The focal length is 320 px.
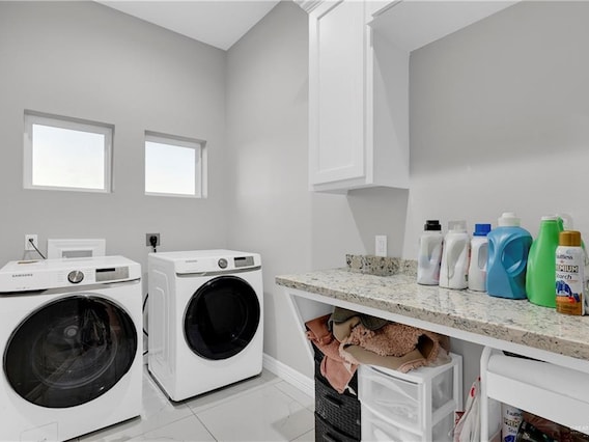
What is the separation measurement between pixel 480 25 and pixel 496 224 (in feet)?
2.82

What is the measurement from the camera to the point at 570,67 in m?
1.15

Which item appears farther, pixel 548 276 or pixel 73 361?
pixel 73 361

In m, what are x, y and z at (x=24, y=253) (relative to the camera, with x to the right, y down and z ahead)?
(-1.86, 0.23, 2.26)

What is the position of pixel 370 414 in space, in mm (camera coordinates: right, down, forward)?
(323, 819, 1370)

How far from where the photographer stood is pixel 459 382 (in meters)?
1.38

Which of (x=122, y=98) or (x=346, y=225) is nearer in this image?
(x=346, y=225)

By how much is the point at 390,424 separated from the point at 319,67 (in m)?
1.69

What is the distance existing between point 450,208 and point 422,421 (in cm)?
88

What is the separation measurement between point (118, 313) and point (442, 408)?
5.60 ft

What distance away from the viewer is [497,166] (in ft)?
4.35

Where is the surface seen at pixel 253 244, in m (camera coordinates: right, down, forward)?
(-0.36, 0.20, 2.83)

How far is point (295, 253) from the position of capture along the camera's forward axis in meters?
2.40

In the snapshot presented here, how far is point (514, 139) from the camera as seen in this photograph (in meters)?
1.28

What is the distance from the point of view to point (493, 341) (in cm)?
85

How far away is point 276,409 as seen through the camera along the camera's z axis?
2.06m

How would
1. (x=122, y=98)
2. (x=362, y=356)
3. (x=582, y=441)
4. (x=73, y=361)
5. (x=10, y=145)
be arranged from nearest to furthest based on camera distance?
(x=582, y=441) < (x=362, y=356) < (x=73, y=361) < (x=10, y=145) < (x=122, y=98)

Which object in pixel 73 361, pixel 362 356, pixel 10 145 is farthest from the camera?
pixel 10 145

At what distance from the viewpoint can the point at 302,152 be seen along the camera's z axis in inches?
91.5

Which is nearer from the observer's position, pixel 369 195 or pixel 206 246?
pixel 369 195

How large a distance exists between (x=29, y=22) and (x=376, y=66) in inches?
98.3

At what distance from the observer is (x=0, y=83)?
2.20 meters

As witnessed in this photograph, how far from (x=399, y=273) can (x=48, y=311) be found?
181 cm
